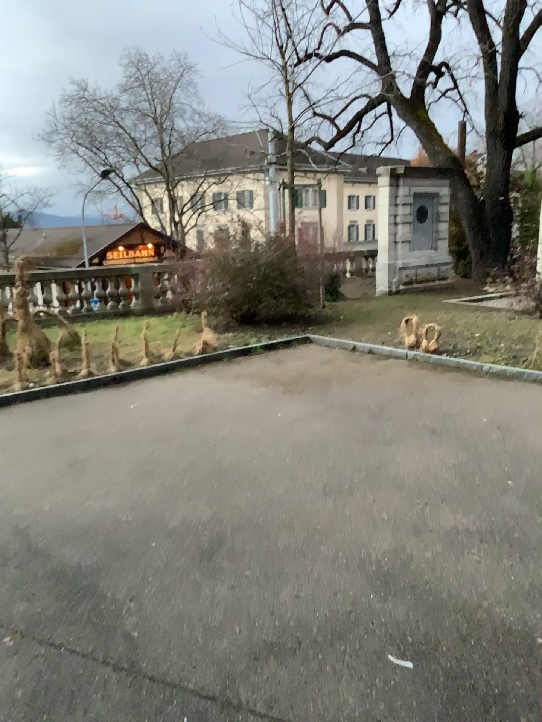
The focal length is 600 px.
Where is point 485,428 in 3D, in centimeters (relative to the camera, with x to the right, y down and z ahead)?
(160, 56, 446)

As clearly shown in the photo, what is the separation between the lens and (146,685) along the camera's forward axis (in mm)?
2059

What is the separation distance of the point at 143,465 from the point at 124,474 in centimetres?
17

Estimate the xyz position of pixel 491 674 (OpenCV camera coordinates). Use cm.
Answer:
(76, 110, 206)

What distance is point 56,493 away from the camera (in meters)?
3.66

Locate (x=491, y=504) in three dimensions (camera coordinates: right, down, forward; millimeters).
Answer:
(1209, 830, 3283)

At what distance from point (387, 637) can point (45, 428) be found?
3.50 metres

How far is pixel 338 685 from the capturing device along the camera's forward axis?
80.0 inches

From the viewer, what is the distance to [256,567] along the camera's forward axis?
277cm

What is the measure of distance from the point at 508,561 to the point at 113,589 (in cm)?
178

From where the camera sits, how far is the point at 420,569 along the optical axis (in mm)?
2699

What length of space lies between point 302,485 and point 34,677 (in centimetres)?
187

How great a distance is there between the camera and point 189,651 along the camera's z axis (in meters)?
2.22

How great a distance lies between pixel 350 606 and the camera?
96.6 inches

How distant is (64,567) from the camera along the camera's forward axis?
2.82 m

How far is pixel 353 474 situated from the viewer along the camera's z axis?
3779mm
